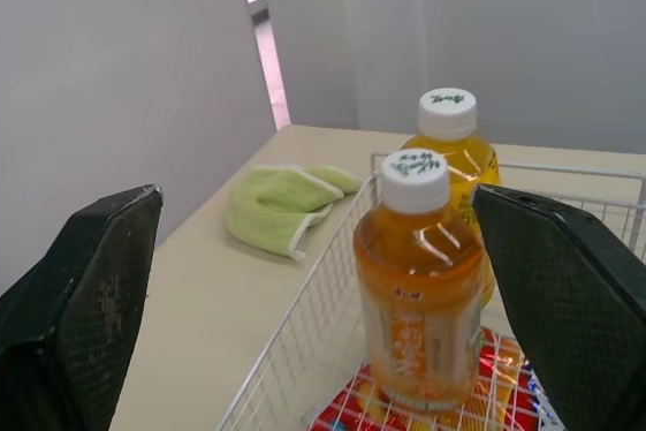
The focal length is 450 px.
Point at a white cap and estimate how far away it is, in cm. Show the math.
Location: (413, 174)
Edge pixels: (380, 181), (449, 181)
Size in pixels = 449 - 380 = 69 px
Actual size ~ 3.0 cm
Depth = focal length * actual size / size in pixels = 450 * 3.0 / 69 = 19.6 cm
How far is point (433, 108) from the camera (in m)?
0.243
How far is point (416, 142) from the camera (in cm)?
25.4
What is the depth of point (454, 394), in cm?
25.4
